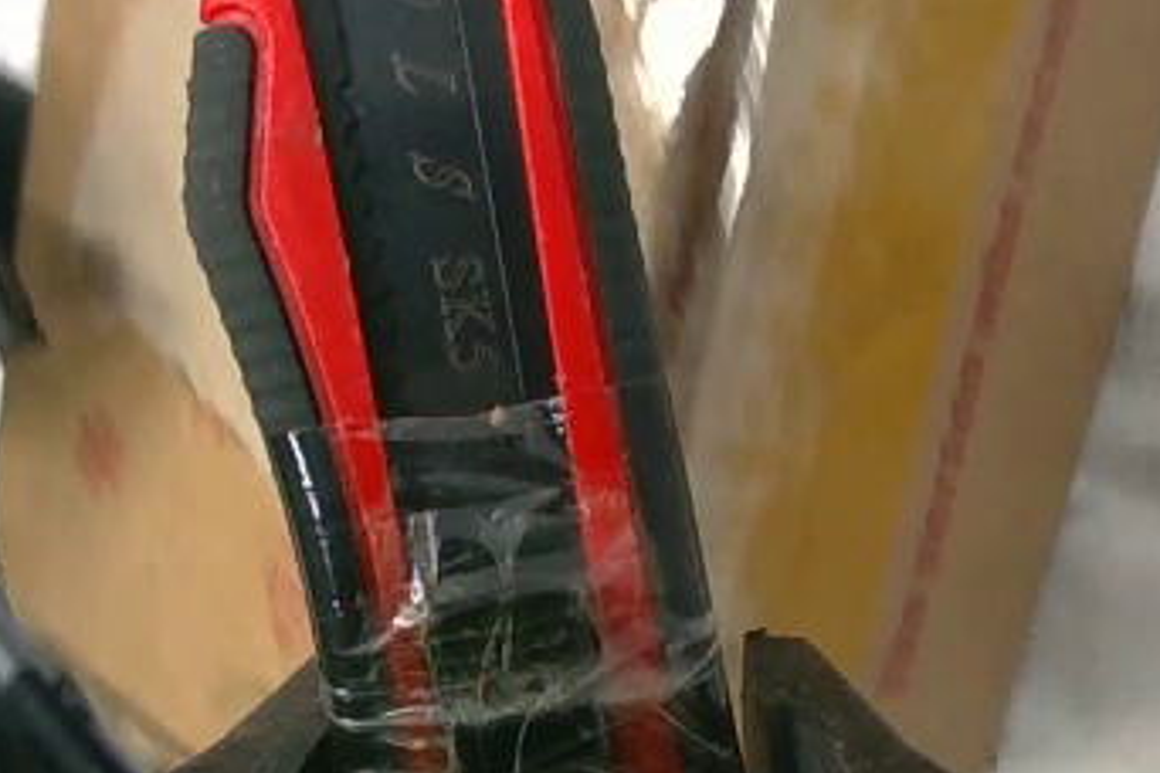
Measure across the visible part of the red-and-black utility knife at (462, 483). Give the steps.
Physical size ~ 3.0 cm
Opposite edges: (290, 509), (679, 451)
Apparent size = sqrt((679 - 290)**2 + (509 - 451)**2) = 393 px
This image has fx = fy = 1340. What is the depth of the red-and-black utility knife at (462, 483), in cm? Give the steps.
Distance = focal length * physical size / apparent size = 1340 * 3.0 / 393 = 10.2 cm
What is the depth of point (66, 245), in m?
0.206
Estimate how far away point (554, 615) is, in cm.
10.1
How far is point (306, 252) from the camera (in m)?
0.095
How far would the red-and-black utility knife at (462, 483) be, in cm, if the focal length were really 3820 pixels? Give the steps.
Distance = focal length * physical size / apparent size = 3820 * 3.0 / 393 = 29.2 cm
